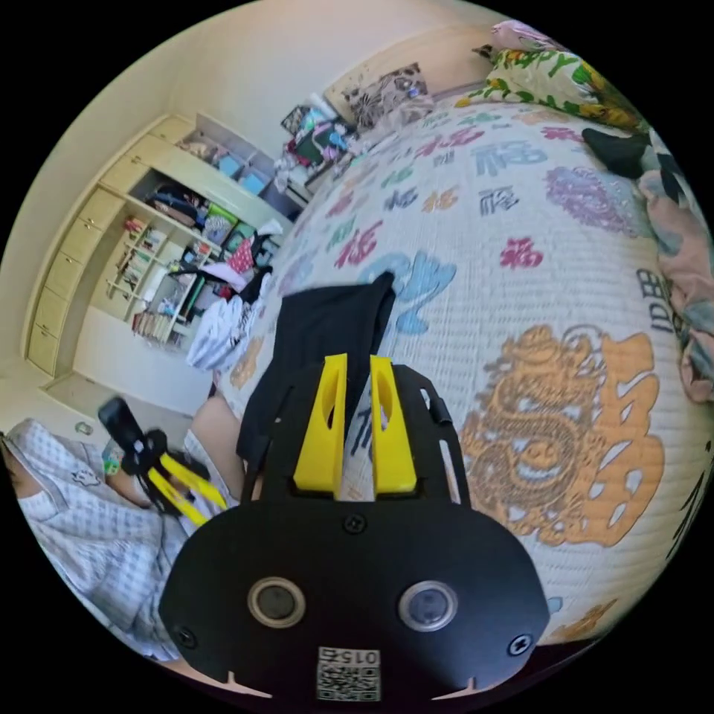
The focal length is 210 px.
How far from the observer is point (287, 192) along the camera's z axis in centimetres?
158.1

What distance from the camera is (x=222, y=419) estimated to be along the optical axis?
451 mm

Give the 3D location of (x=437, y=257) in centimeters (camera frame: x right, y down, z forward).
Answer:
(9.7, -12.0, 21.7)

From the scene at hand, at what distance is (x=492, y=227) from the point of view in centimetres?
17.6

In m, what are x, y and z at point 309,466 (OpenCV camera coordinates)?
(-0.015, 0.035, 0.063)

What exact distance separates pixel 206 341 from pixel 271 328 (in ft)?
0.856

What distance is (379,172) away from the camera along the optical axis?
0.461 meters

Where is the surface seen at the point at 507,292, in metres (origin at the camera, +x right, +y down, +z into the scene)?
(0.135, -0.060, 0.150)

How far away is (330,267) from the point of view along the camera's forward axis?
385 millimetres

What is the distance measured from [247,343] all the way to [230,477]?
0.386 m

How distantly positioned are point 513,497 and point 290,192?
2391 mm

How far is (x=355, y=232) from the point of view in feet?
1.221

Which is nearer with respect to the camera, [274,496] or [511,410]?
[274,496]

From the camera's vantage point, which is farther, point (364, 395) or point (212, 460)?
point (212, 460)

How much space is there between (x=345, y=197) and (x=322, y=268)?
0.363m

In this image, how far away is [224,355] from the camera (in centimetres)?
59.2

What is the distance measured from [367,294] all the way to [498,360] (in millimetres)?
174

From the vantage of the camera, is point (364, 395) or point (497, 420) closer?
point (497, 420)

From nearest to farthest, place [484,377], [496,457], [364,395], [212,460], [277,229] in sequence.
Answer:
[496,457], [484,377], [364,395], [212,460], [277,229]

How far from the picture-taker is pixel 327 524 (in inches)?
1.71

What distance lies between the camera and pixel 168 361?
1.904 m

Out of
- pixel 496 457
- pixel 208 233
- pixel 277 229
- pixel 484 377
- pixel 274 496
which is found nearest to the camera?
pixel 274 496

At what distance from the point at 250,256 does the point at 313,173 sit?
1.121 m
